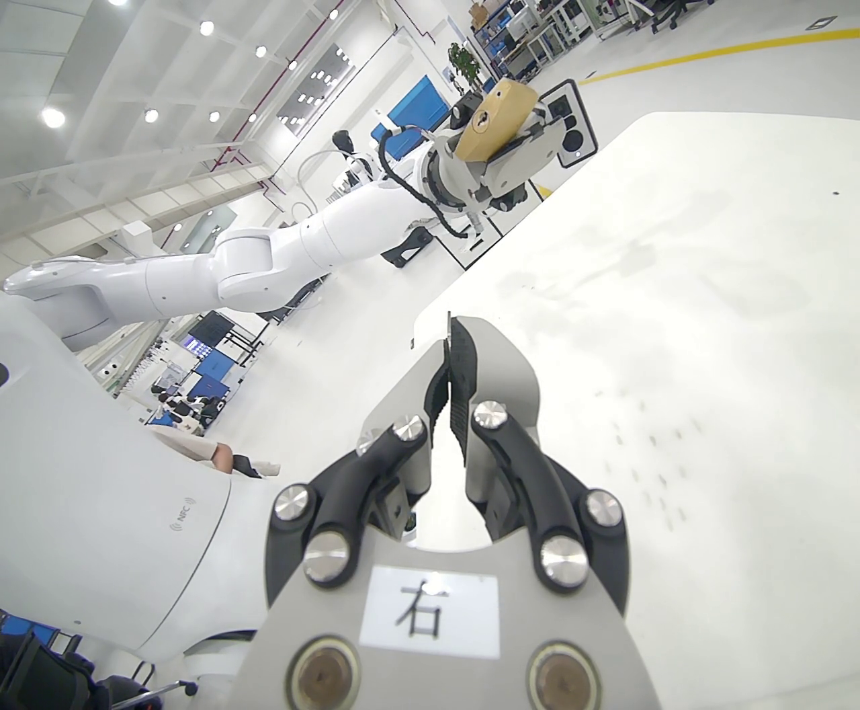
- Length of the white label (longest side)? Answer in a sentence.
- Physically, the white label is about 22 mm in length.
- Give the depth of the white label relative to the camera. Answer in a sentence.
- From where the picture was taken, the white label is about 52 mm away.
